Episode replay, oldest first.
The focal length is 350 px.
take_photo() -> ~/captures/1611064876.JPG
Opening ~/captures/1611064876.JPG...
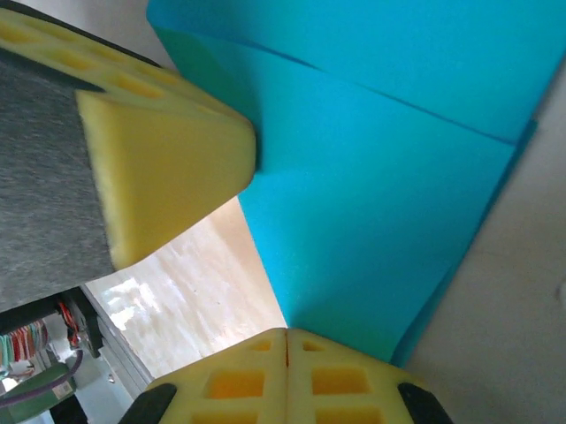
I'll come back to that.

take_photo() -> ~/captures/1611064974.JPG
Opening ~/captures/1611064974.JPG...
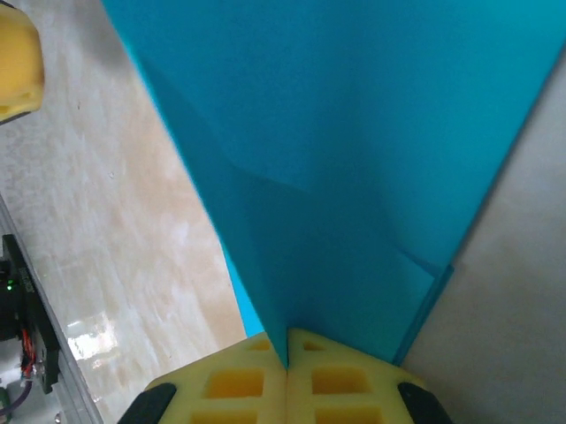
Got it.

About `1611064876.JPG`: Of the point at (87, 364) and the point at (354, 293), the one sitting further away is the point at (87, 364).
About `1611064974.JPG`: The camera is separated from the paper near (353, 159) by 7 centimeters.
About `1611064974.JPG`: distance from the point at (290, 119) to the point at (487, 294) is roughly 5 centimeters
